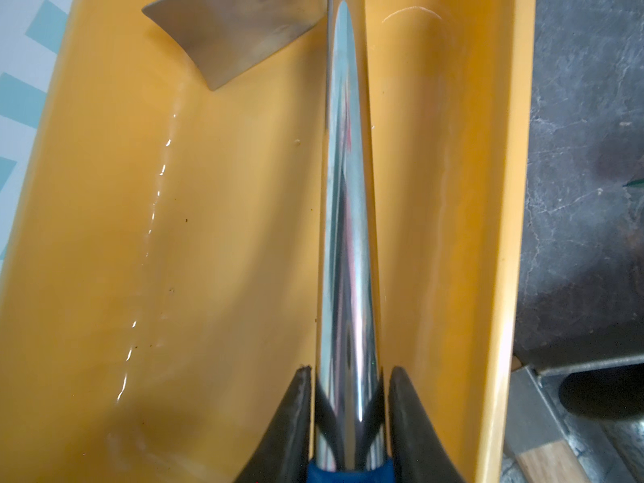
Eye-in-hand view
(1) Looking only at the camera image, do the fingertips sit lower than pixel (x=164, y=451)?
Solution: no
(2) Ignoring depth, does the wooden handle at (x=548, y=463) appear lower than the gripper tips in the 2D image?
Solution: yes
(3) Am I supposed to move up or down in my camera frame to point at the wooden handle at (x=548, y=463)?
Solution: down
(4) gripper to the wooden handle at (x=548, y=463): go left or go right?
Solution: right
